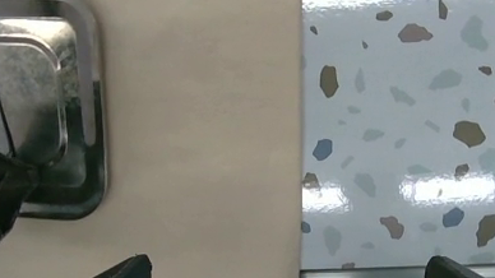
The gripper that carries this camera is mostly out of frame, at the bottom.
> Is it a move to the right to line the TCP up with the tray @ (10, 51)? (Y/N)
N
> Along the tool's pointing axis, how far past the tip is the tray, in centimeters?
around 22.7 centimetres
